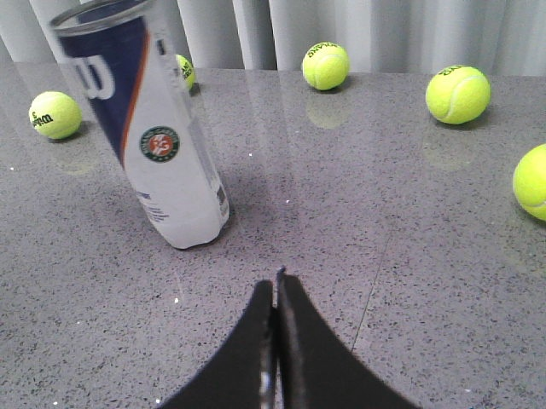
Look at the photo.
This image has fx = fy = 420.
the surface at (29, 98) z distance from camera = 0.780 metres
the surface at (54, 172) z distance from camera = 0.541 metres
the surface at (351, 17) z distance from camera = 0.632 metres
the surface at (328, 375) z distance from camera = 0.069 metres
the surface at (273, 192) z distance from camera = 0.439 metres
